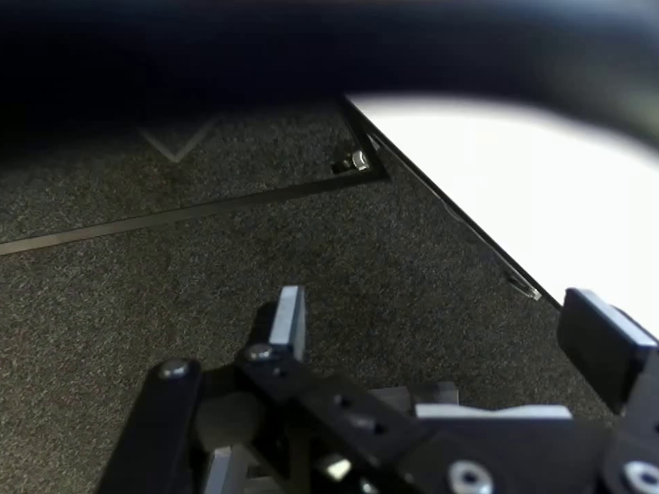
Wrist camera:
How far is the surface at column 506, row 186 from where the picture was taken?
Approximately 400 millimetres.
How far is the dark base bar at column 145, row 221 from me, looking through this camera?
Approximately 963 millimetres.
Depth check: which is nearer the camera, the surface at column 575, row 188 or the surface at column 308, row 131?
The surface at column 575, row 188.
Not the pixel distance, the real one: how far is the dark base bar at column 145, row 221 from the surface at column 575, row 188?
Approximately 811 millimetres.
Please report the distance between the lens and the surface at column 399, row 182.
Approximately 1132 millimetres.
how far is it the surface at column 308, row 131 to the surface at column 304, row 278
Approximately 353 millimetres.
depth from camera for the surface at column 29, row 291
Approximately 1125 millimetres.
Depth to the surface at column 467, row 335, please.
Approximately 1206 millimetres.
